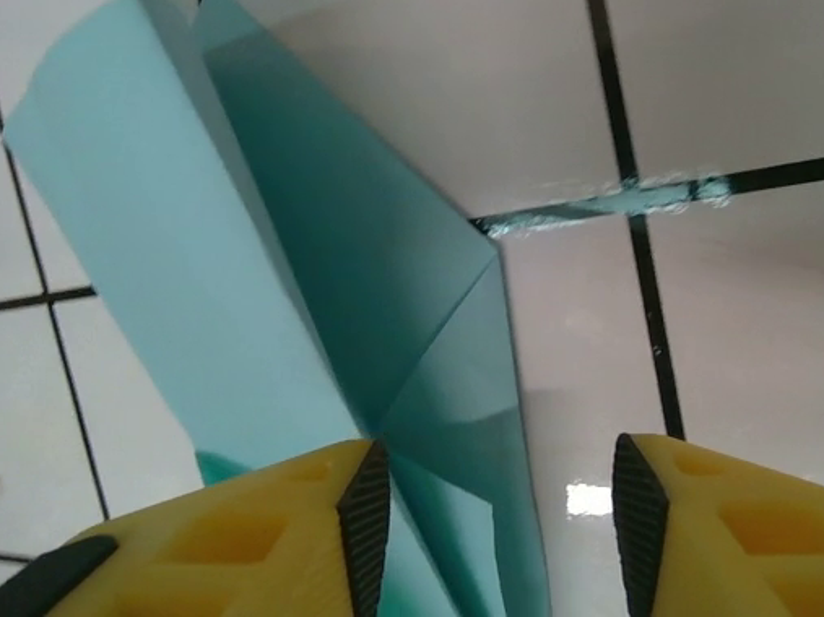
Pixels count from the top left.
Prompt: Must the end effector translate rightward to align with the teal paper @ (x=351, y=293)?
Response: No

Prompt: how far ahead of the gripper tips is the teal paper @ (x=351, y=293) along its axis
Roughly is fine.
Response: 3 inches

